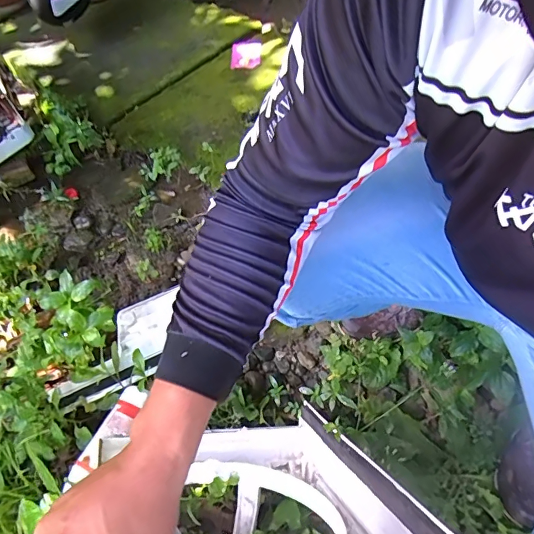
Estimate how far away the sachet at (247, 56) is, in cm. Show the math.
Opposite edges: (231, 54), (261, 54)
True span: about 9.0 cm
Span in pixels = 261 - 231 = 30 px
Focal length: about 430 px
Depth = focal length * true span / span in pixels = 430 * 9.0 / 30 = 129.0 cm
